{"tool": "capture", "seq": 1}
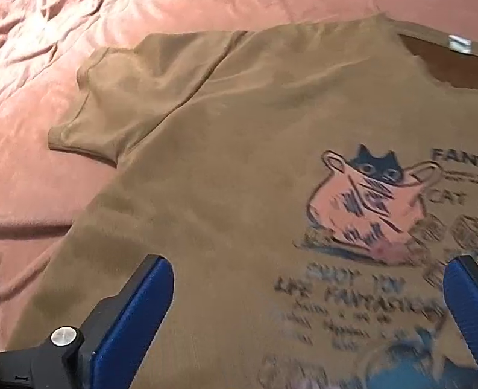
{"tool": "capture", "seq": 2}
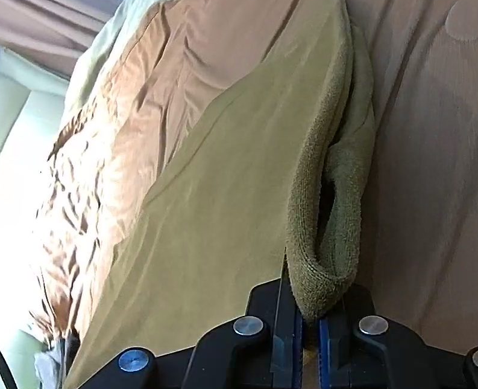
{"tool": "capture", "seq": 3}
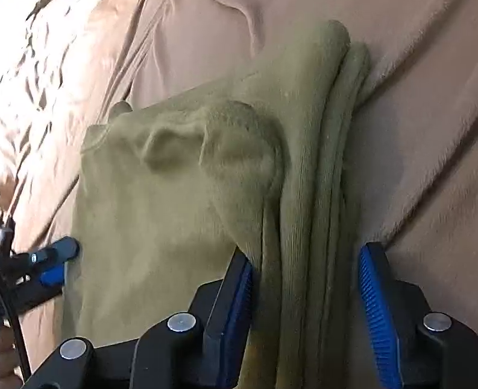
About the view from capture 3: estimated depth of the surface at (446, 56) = 0.118 meters
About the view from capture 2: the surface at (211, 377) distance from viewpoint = 0.067 meters
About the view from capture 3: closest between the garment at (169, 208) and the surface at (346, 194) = the surface at (346, 194)
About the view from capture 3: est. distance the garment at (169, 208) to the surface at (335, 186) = 0.098 meters
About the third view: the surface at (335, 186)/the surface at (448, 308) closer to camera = the surface at (448, 308)
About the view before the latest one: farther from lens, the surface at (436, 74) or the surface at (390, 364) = the surface at (436, 74)
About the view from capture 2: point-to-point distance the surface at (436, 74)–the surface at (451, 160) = 0.051 meters
